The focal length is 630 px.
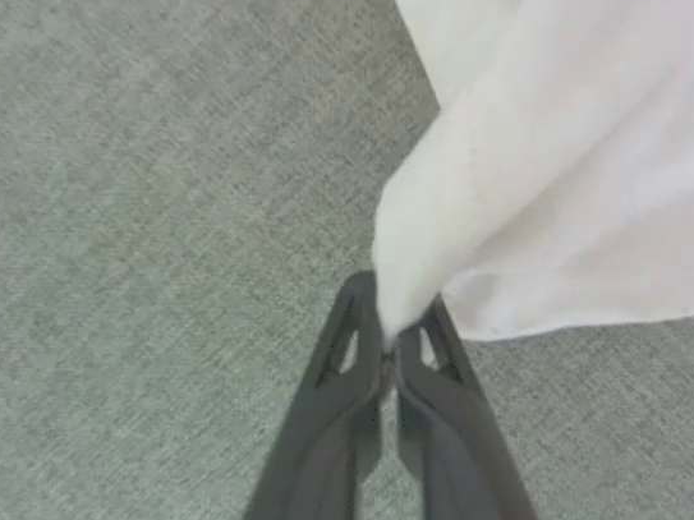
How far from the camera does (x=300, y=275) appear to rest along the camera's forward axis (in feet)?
0.385

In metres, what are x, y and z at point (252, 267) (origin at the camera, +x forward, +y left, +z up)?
(0.119, 0.017, -0.001)

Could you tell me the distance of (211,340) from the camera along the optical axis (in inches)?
4.79

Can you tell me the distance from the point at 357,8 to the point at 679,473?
0.106 m

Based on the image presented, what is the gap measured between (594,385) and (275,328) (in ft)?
0.197

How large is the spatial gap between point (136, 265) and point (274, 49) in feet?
0.157

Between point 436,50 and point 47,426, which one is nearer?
point 436,50

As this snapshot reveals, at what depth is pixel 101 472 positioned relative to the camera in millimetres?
128

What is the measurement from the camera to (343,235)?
0.379 ft

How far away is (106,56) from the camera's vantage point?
0.118m

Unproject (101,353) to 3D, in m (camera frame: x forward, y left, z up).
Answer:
(0.125, 0.046, -0.017)

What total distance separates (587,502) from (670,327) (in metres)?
0.037

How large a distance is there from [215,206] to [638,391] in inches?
3.38

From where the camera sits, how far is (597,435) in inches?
4.58

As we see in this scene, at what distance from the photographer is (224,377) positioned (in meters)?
0.122

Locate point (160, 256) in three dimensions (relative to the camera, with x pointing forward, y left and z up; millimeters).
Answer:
(121, 34, 1)

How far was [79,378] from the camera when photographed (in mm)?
126

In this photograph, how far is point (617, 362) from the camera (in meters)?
0.114

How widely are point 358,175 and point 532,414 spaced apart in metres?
0.055
